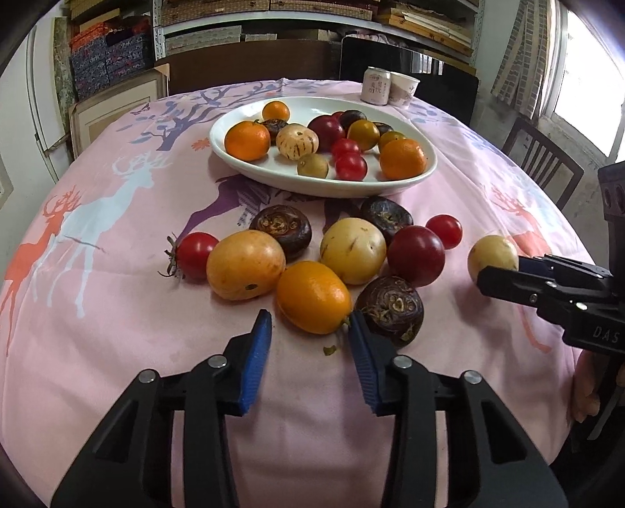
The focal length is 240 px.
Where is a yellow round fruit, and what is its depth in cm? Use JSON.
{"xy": [352, 247], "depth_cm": 13.5}
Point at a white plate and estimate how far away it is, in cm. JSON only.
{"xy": [309, 108], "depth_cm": 31.7}
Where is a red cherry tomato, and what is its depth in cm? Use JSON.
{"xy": [445, 226], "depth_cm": 16.9}
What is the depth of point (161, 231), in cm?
16.8
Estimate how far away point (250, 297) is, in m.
0.13
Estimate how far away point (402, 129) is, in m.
0.28
